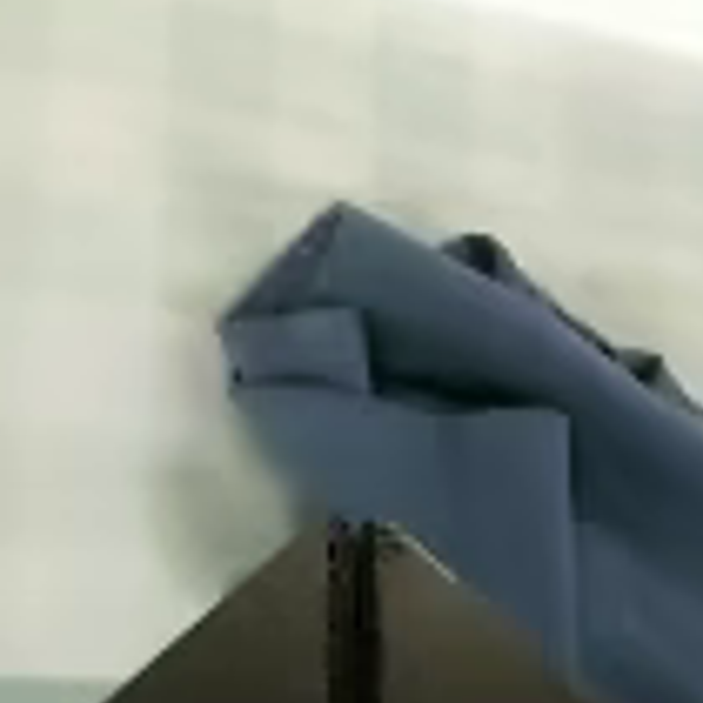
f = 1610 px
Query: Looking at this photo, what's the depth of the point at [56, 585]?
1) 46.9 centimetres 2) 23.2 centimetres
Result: 1) 46.9 centimetres
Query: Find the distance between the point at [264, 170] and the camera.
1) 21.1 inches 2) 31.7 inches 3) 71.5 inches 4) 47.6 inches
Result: 1) 21.1 inches
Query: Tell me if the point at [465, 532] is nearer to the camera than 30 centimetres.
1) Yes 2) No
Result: 2) No
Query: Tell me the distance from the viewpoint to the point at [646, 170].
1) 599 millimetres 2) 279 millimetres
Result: 1) 599 millimetres
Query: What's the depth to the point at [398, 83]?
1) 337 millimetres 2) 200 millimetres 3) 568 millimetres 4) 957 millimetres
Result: 3) 568 millimetres
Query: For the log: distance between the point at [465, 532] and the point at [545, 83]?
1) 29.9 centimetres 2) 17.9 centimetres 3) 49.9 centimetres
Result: 2) 17.9 centimetres
